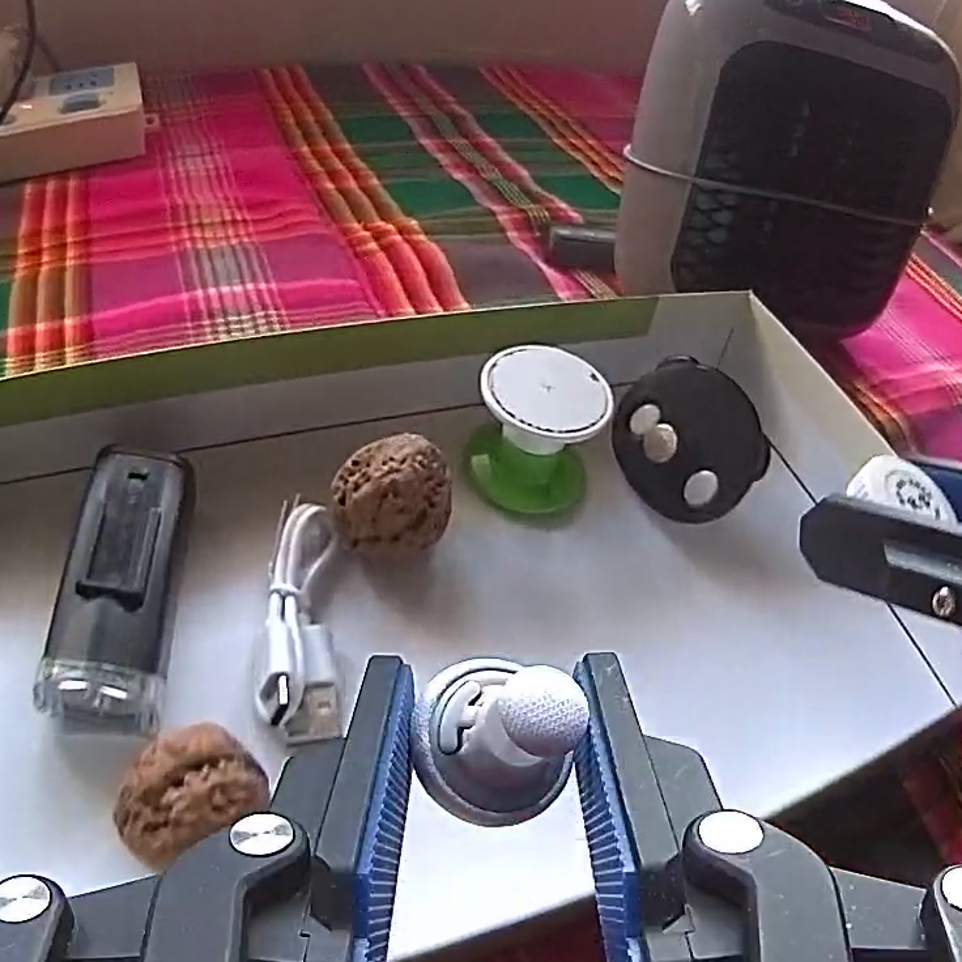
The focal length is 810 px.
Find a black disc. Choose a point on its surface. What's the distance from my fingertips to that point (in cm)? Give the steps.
Where the fingertips would meet: at (488, 684), depth ≈ 13.1 cm
Black disc: at (688, 439), depth ≈ 21.0 cm
Forward = object depth − fingertip depth = 21.0 − 13.1 = 7.9 cm
Right of the fingertips ≈ 5.3 cm
Down from the fingertips ≈ -4.4 cm
Straight-line distance = √(forward² + right² + down²) = √(7.9² + 5.3² + (-4.4)²) = 10.5 cm
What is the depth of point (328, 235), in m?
0.295
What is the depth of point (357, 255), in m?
0.288
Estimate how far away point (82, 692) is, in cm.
13.7
